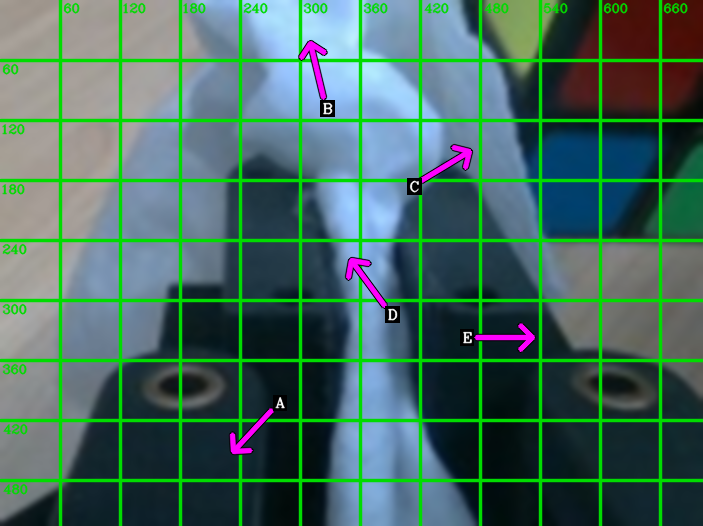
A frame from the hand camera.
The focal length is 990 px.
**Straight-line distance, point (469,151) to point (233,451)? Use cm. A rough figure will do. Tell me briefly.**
Estimated: 5 centimeters.

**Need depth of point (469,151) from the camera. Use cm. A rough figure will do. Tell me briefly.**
10 centimeters.

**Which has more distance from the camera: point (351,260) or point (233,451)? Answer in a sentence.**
Point (351,260) is more distant.

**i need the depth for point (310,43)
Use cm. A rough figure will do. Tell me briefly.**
Somewhere near 10 centimeters.

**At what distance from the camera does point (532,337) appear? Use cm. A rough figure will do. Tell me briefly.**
8 centimeters.

